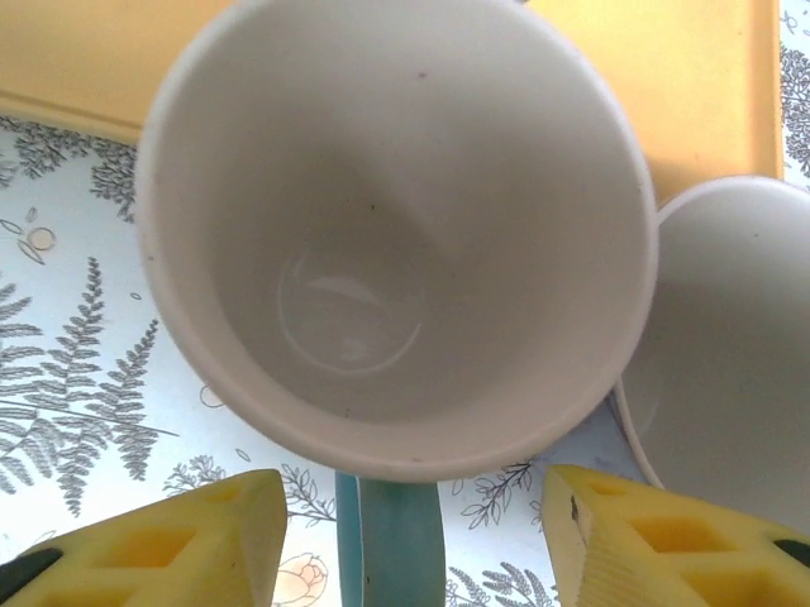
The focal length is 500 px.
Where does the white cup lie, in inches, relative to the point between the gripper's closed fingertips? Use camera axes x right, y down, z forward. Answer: (4.0, -0.6, 2.4)
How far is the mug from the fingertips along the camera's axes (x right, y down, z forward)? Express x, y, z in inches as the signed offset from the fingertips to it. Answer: (-0.3, -2.2, 2.4)
